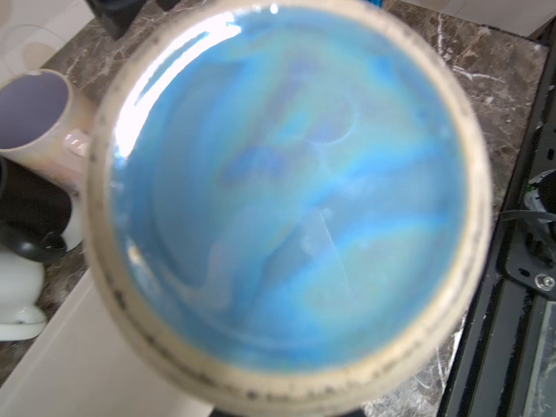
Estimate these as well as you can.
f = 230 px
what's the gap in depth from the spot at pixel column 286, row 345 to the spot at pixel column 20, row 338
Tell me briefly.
by 0.153 m

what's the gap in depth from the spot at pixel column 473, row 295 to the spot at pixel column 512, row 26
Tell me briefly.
by 0.148 m

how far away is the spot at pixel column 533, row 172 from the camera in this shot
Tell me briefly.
Approximately 0.260 m.

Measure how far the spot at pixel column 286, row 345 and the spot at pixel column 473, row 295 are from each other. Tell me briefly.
approx 0.260 m

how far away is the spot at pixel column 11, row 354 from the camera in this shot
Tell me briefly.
About 0.265 m from the camera.

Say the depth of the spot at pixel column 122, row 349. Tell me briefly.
Depth: 0.252 m.

